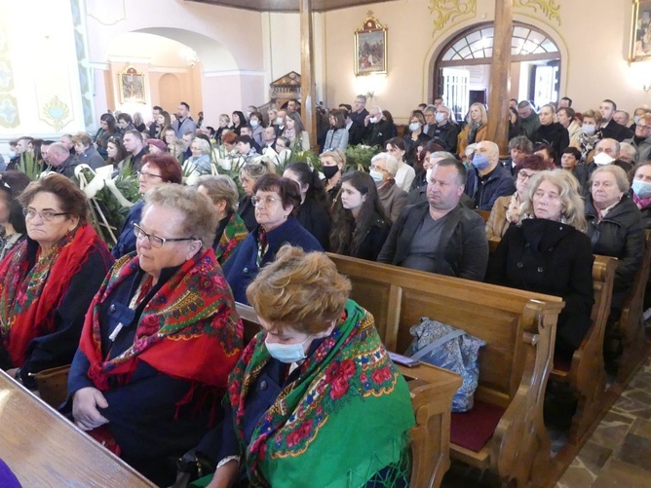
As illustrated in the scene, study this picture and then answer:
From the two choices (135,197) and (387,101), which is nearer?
(135,197)

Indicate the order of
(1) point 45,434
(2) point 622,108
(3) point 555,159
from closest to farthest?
(1) point 45,434 < (3) point 555,159 < (2) point 622,108

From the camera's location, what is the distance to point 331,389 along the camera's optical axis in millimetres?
1400

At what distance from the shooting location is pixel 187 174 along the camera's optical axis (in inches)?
163

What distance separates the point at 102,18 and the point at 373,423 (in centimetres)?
1075

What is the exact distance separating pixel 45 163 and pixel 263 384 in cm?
546

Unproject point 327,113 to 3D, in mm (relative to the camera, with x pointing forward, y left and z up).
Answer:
(11198, -49, 2530)

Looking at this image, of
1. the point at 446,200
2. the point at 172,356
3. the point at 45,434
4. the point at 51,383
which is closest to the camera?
the point at 45,434

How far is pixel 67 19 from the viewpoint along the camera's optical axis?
958cm

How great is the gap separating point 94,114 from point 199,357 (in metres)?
9.41

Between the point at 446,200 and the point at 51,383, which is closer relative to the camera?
the point at 51,383

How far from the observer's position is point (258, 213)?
266cm

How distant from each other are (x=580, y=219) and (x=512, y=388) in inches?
41.4

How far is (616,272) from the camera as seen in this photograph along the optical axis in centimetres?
300

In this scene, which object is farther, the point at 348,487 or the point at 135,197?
the point at 135,197

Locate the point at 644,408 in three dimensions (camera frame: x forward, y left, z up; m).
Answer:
(2.91, -1.63, -0.84)

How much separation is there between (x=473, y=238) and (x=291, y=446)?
1.63 metres

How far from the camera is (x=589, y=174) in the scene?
16.0ft

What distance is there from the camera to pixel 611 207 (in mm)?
3146

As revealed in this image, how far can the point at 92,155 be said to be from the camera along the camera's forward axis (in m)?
6.36

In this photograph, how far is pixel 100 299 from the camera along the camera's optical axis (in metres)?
2.04

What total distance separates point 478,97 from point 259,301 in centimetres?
1176

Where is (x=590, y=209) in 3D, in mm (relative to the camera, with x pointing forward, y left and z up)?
(3421, -1585, 204)
